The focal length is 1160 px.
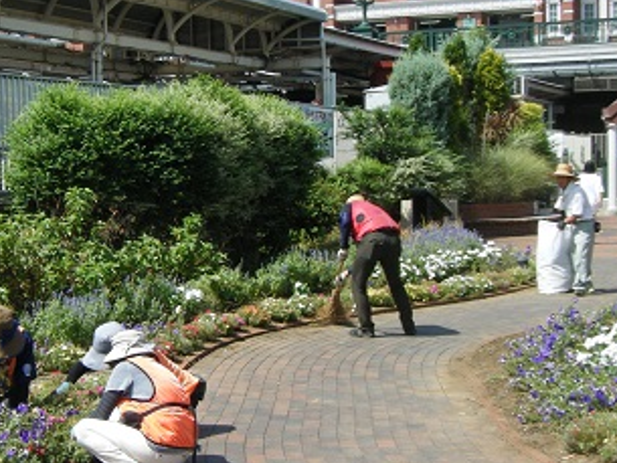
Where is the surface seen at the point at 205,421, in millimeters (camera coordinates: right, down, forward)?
(-736, 1357, 8220)

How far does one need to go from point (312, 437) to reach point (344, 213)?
452cm

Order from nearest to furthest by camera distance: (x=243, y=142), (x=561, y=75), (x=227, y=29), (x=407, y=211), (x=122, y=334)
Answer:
(x=122, y=334), (x=243, y=142), (x=407, y=211), (x=227, y=29), (x=561, y=75)

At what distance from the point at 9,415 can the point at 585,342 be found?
454 cm

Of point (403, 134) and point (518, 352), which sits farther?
point (403, 134)

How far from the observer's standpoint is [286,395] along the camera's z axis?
9.10 m

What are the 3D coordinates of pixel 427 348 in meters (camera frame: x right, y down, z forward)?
(1.14, 1.13, 11.35)

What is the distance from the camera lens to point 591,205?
1488cm

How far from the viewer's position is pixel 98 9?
21.5 m

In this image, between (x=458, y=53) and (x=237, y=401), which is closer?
(x=237, y=401)

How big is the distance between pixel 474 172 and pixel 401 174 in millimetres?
3227

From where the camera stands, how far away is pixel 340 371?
10.1 meters

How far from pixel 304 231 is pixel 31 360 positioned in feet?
30.4

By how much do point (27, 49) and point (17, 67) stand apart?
0.46 meters

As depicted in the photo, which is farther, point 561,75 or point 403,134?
point 561,75

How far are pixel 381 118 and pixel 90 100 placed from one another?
32.6 feet

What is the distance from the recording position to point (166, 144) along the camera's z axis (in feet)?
42.2

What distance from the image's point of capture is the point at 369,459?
7337 millimetres

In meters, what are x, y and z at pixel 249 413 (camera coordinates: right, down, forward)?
(-0.43, 1.33, 8.45)

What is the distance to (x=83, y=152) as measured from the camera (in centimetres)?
1214

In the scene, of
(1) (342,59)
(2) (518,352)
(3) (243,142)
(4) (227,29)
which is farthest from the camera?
(1) (342,59)

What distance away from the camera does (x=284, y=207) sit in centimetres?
1619

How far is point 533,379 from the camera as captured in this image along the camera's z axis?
8.76 meters
